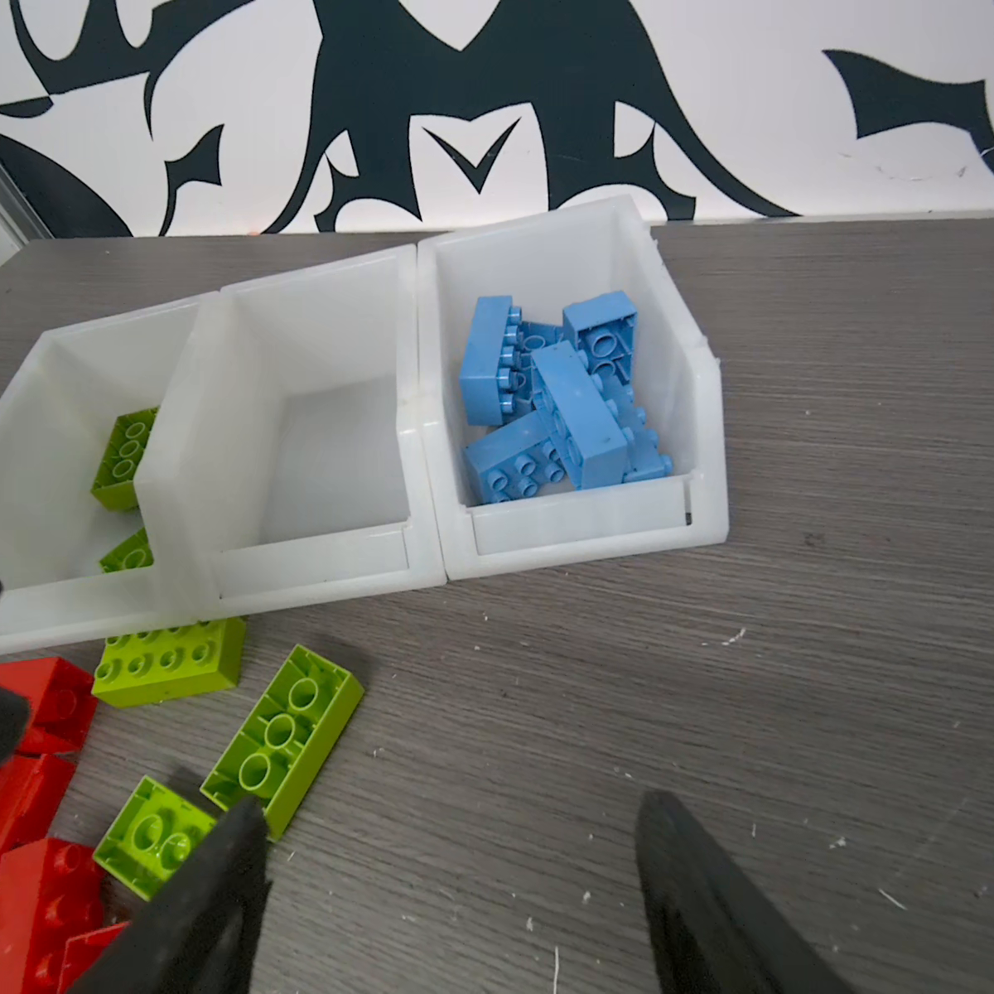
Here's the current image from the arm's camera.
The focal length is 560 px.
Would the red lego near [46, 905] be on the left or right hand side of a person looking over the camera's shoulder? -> left
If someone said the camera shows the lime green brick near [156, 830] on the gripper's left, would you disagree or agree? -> agree
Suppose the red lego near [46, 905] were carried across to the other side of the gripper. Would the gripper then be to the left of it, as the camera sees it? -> yes
